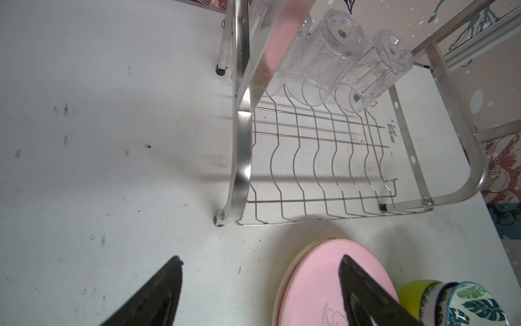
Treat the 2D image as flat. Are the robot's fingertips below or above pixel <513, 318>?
above
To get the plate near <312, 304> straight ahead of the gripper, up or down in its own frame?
down
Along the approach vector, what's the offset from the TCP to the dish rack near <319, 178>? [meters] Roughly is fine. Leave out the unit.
0.21
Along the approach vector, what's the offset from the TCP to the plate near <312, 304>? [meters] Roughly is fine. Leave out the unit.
0.07
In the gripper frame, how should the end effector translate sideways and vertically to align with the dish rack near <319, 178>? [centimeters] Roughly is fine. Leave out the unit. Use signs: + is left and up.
-11, -8
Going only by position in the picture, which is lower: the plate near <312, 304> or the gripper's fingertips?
the plate near <312, 304>
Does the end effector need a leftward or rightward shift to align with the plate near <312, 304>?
right
